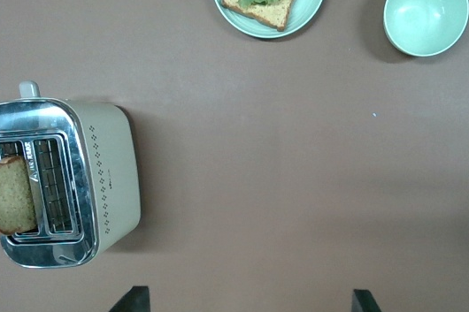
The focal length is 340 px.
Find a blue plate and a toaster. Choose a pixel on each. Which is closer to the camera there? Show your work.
Blue plate: pixel (308, 0), depth ≈ 58.8 cm
Toaster: pixel (76, 146), depth ≈ 47.9 cm
Depths: 47.9 < 58.8
Answer: toaster
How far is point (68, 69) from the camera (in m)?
0.634
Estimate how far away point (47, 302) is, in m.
0.713
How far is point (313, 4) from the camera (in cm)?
58.5
